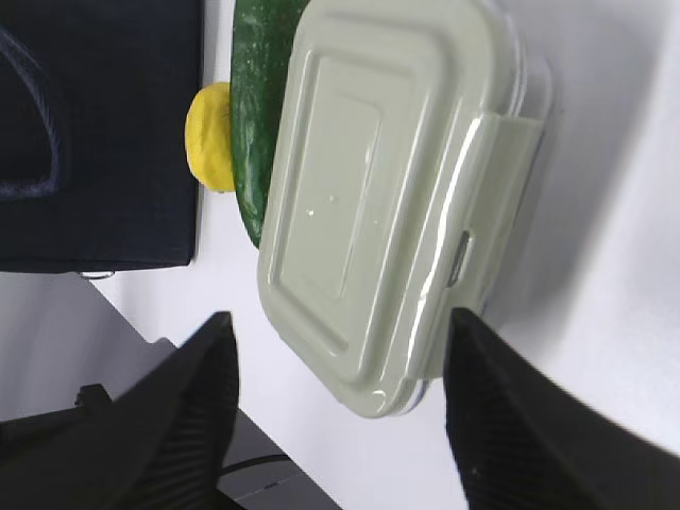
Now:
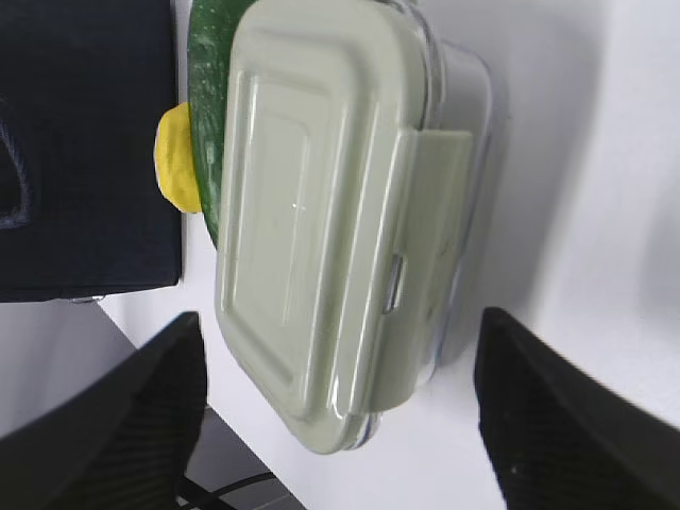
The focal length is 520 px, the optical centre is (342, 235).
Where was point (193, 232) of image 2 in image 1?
[211, 213]
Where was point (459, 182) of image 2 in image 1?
[525, 167]
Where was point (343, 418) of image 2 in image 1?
[398, 383]
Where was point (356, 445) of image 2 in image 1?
[406, 409]
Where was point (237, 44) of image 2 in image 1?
[305, 26]
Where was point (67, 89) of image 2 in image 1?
[98, 63]
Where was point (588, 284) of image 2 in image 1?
[633, 269]
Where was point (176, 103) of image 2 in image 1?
[201, 84]
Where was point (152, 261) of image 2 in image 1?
[167, 239]
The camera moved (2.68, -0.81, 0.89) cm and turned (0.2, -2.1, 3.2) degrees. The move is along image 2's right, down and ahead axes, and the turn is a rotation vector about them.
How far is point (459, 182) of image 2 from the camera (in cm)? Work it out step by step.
Match in image 1: (525, 167)
Lens distortion: small
Without the rotation = (525, 167) rotated by (-0.2, 2.1, -3.2) degrees = (542, 157)
Disparity in x = 542 − 459 = 83 px
Pixels from centre = 542 − 342 = 200 px
Depth = (focal length × move right − pixels from centre × move ahead) ÷ disparity = (520 × 2.68 − 200 × 0.89) ÷ 83 = (1393.6 − 178) ÷ 83 = 1215.6 ÷ 83 = 14.6 cm
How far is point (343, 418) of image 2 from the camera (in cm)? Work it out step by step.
Match in image 1: (398, 383)
Lens distortion: small
Without the rotation = (398, 383) rotated by (-0.2, 2.1, -3.2) degrees = (426, 382)
Disparity in x = 426 − 343 = 83 px
Pixels from centre = 426 − 342 = 84 px
Depth = (focal length × move right − pixels from centre × move ahead) ÷ disparity = (520 × 2.68 − 84 × 0.89) ÷ 83 = (1393.6 − 74.76) ÷ 83 = 1318.84 ÷ 83 = 15.9 cm
